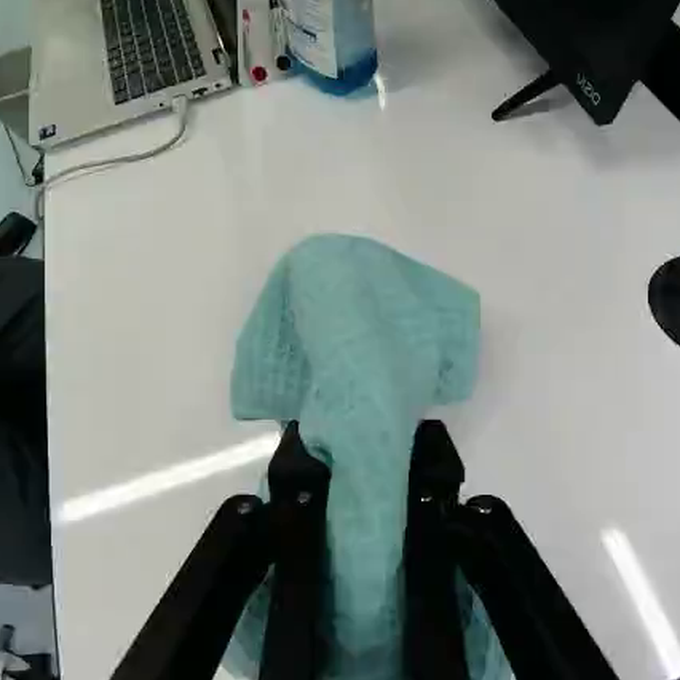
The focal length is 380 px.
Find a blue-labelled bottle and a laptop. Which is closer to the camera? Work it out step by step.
Blue-labelled bottle: pixel (324, 18), depth ≈ 33.0 cm
Laptop: pixel (146, 31), depth ≈ 44.8 cm
Depths: 33.0 < 44.8
Answer: blue-labelled bottle
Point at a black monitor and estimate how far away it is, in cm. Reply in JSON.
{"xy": [585, 18], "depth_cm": 28.1}
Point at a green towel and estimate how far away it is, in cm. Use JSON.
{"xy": [371, 321], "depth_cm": 13.5}
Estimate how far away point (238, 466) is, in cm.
26.5
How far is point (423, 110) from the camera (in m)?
0.379
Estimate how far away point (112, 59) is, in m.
0.433
